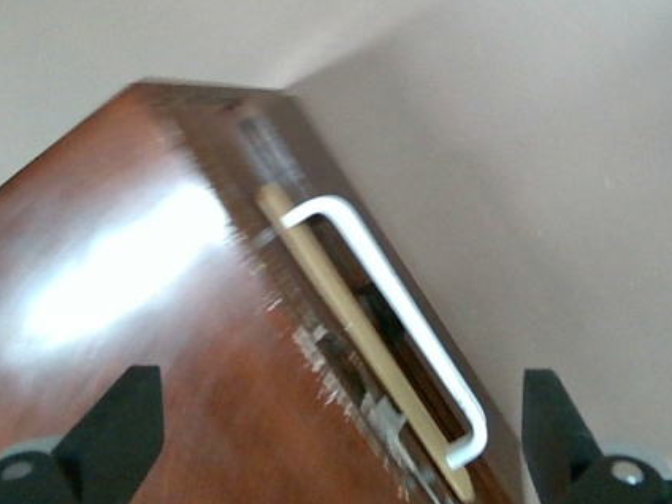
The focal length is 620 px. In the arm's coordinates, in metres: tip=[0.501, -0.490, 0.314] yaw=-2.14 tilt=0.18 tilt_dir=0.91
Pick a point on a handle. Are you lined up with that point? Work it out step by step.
Handle: at (332, 206)
Where the gripper would land: (440, 218)
Offset right in the image ~ -0.047 m
Offset up in the image ~ 0.031 m
Image right, in the arm's axes = (cos(yaw), sin(yaw)) = (cos(-2.14), sin(-2.14)) = (-0.539, -0.842)
Image up, in the arm's axes = (-sin(yaw), cos(yaw)) = (0.842, -0.539)
Move = offset right * image right + offset up * image up = -0.047 * (-0.539, -0.842) + 0.031 * (0.842, -0.539) = (0.051, 0.023) m
Target = tip + move = (0.501, -0.490) + (0.051, 0.023) = (0.552, -0.467) m
Distance to move = sqrt(0.051**2 + 0.023**2) = 0.056 m
Lined up (within 0.02 m)? 0.056 >= 0.02, so no
